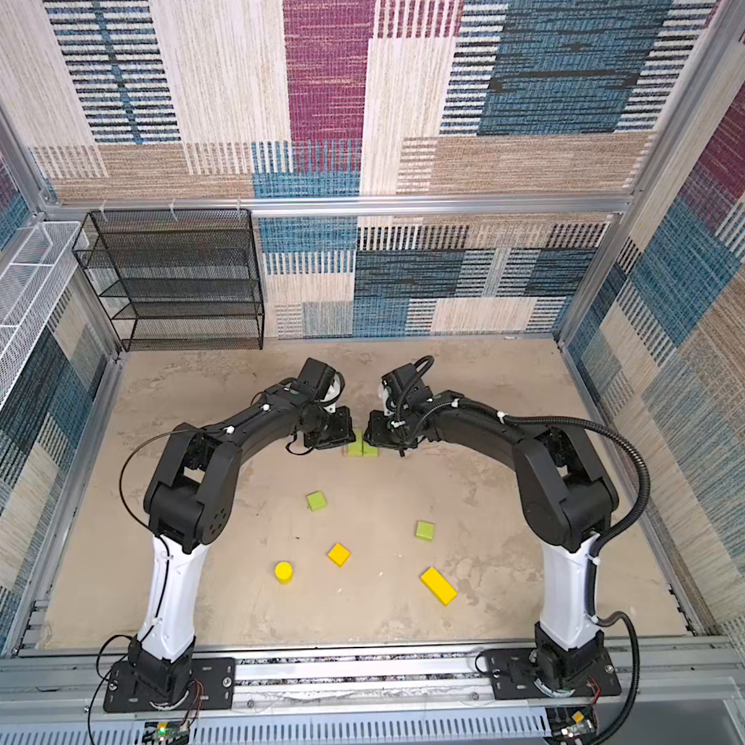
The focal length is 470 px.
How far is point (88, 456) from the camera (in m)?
1.052
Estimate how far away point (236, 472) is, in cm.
57.6
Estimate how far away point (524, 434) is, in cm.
58.1
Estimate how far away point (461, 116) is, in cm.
83.9
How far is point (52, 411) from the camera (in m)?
0.998
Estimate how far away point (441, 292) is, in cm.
116.7
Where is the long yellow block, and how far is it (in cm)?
(432, 578), 84.6 cm
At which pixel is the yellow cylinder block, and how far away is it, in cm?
(285, 573), 83.2 cm
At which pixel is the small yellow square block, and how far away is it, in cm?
(339, 554), 87.2 cm
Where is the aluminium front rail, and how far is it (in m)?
(696, 693), 0.739 m
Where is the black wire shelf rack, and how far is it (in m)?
(166, 281), 1.126 m
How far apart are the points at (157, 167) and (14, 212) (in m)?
0.281
